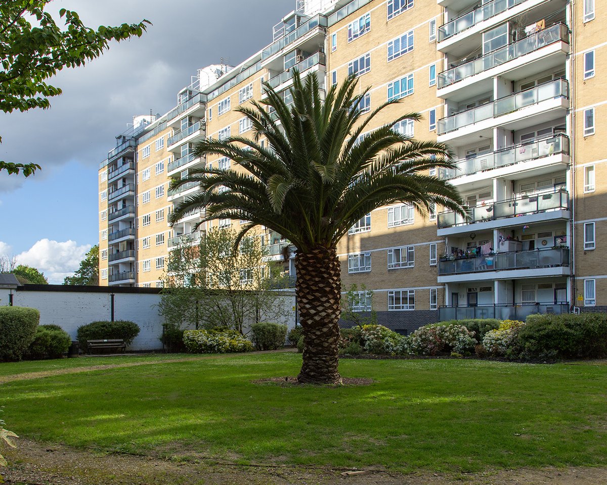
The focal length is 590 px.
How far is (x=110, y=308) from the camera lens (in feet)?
101

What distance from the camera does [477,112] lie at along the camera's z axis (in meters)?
36.2

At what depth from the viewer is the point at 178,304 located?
31.3 meters

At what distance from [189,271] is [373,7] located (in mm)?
25222

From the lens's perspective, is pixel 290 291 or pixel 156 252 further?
pixel 156 252

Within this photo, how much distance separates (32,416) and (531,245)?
100 feet

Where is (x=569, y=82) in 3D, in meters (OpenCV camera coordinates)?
(14.26, -8.59, 31.91)

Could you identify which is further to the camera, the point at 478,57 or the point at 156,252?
the point at 156,252

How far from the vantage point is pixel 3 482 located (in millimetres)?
6551

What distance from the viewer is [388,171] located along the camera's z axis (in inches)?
576

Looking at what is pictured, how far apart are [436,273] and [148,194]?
47.5m

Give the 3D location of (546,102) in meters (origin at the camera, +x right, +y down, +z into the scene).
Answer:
(13.19, -7.62, 32.28)

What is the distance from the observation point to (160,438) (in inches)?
332

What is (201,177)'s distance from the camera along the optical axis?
15.6 metres

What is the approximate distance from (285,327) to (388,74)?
21.3 meters

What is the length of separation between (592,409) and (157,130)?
7089cm

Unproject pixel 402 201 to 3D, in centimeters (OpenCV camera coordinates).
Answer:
(274, -112, 1638)

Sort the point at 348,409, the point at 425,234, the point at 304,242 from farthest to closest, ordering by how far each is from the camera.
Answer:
the point at 425,234
the point at 304,242
the point at 348,409

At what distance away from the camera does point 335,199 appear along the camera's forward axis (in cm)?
1462

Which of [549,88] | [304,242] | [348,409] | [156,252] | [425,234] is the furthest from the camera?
[156,252]

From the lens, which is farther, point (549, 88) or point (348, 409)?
point (549, 88)

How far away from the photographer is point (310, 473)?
6906 millimetres

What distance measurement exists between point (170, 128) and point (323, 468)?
68212 mm
